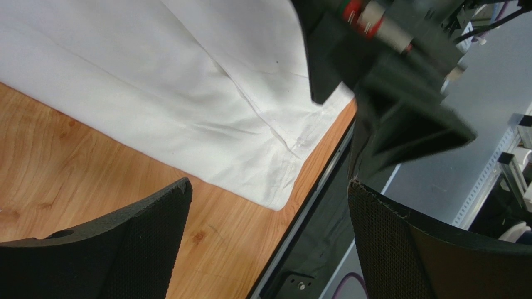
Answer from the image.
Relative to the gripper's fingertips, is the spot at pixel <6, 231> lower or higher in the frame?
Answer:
Lower.
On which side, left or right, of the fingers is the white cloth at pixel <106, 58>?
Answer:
Left.
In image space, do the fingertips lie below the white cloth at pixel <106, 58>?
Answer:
Yes.
